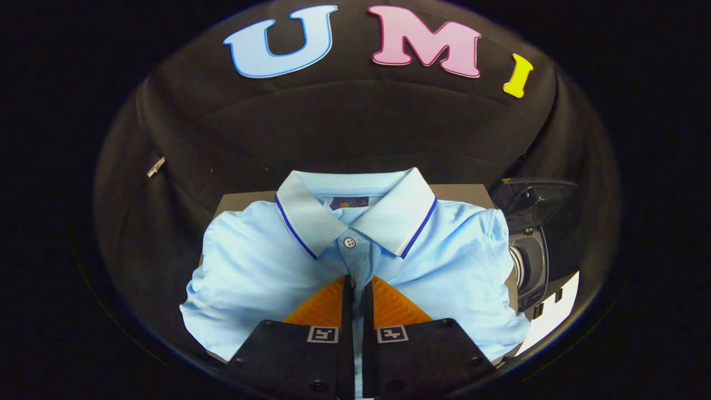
The z-distance from the camera to the spot at (241,236) is 15.6 cm.
The light blue polo shirt seen at (261,261) has a depth from the camera of 14.5 cm.
The brown tabletop seen at (461,192) is at a depth of 19.8 cm.
Weighing the spot at (329,220) against the spot at (266,163) for camera distance, the nearer is the spot at (329,220).
The distance from the camera to the spot at (214,134) comes out to 44.8 cm.
In the comparison between the spot at (291,136) and the spot at (420,170), the closer to the camera is the spot at (291,136).
